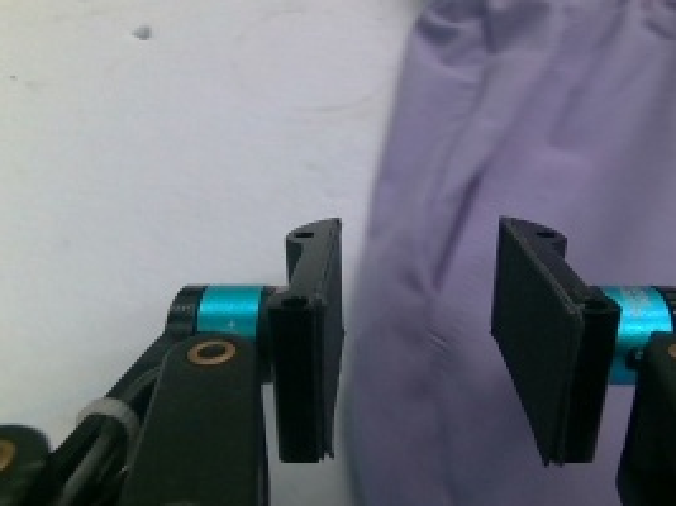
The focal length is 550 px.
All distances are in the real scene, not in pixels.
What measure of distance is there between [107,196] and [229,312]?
0.076 meters

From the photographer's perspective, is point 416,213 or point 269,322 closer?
point 269,322

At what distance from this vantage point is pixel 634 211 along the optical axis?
143mm

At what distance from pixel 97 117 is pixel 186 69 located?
3.0 cm

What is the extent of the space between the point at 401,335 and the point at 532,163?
0.067 meters

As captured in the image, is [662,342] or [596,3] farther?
[596,3]

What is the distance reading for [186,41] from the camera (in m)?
0.178

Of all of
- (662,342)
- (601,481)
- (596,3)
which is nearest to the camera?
(662,342)

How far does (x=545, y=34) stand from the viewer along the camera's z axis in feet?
0.614

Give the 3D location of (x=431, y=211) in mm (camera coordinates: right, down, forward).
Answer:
(24, -11, 141)

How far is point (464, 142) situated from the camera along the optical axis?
0.156 meters

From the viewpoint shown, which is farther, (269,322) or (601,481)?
(601,481)

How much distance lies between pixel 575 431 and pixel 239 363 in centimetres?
4.9

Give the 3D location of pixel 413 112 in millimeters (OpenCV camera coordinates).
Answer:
(23, -41, 162)

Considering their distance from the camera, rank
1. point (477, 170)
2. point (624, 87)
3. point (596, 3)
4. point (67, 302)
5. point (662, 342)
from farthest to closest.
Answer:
point (596, 3), point (624, 87), point (477, 170), point (67, 302), point (662, 342)

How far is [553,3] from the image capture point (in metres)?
0.198

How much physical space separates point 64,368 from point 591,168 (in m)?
0.141

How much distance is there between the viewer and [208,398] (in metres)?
0.064

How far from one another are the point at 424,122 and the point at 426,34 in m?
0.043

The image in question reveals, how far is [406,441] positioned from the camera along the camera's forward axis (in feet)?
0.355

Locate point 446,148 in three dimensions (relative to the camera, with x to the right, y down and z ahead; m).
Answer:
(0.031, -0.030, 0.154)

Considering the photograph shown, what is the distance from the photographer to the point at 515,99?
0.167 m

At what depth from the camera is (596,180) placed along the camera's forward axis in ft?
0.489
